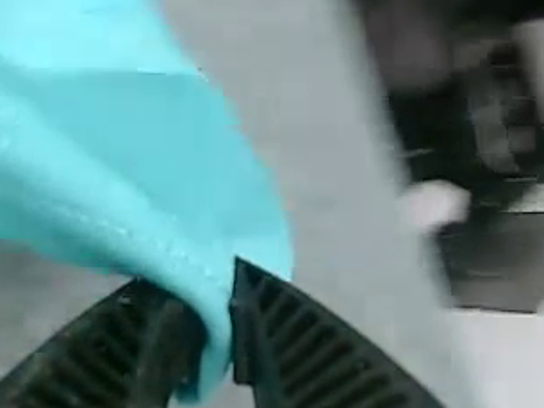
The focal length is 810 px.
Prompt: How far apart are the surface at [270, 150] and the surface at [402, 357] in real space, point to point?
Response: approx. 15.0 cm

Prompt: How far apart are the surface at [202, 47] and the surface at [305, 143] in real space, point to point?
Response: approx. 7.9 cm

Prompt: Out of the surface at [277, 187] and the surface at [311, 380], which is closer in?
Response: the surface at [311, 380]

Prompt: Looking at this photo, what's the depth of the surface at [516, 8]?
Response: approx. 147.0 cm

Prompt: Of the surface at [202, 47] and the surface at [402, 357], is the latter farther from the camera? Write 1 for yes and 0 for no.
Response: 1

Prompt: Straight-line distance, the surface at [516, 8] to the surface at [311, 380]?
Response: approx. 148.4 cm

